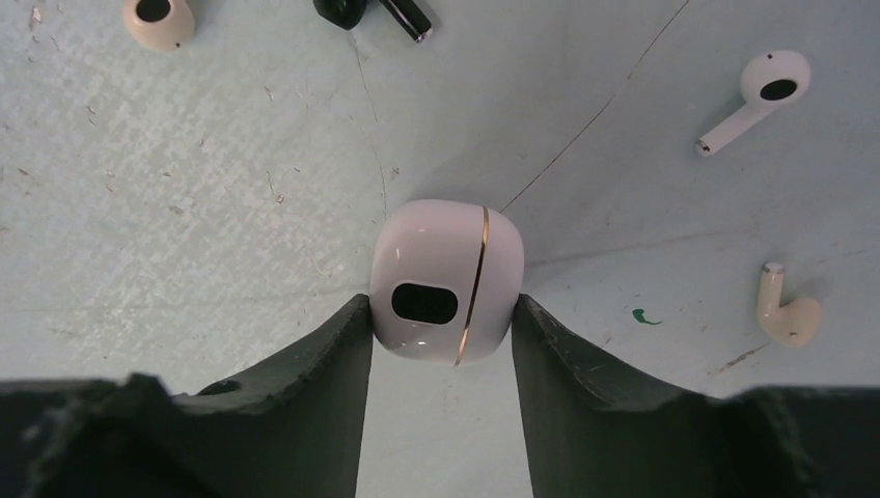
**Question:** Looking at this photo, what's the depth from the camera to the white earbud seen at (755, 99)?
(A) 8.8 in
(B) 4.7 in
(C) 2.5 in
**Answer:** (B) 4.7 in

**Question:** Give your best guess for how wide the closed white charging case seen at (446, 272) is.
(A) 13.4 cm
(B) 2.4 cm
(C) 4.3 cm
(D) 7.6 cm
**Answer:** (C) 4.3 cm

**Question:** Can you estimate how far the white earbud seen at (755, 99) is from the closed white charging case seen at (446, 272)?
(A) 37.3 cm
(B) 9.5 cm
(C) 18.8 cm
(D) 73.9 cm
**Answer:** (B) 9.5 cm

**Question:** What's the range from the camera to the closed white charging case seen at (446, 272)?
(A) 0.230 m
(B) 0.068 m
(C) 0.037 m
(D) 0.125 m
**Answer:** (D) 0.125 m

